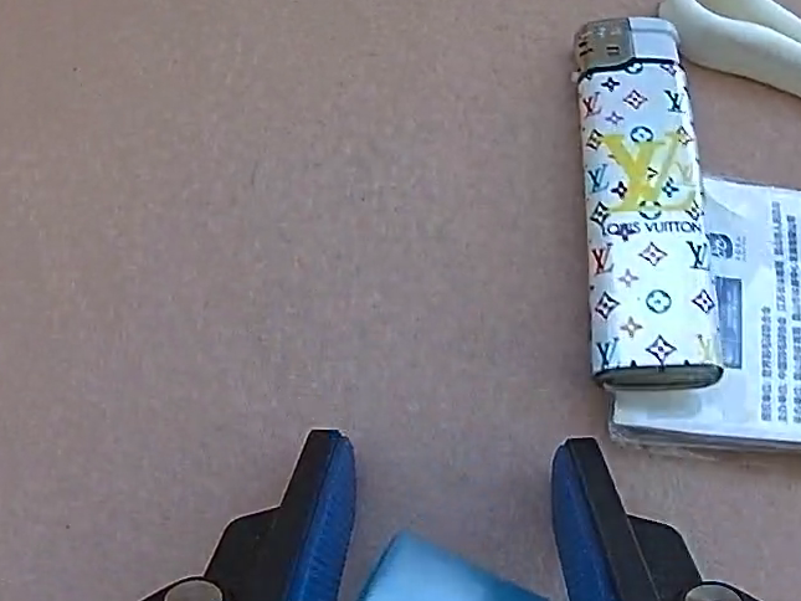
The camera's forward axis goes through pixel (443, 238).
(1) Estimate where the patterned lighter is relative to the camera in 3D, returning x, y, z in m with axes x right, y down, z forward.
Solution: [0.033, 0.008, 0.125]
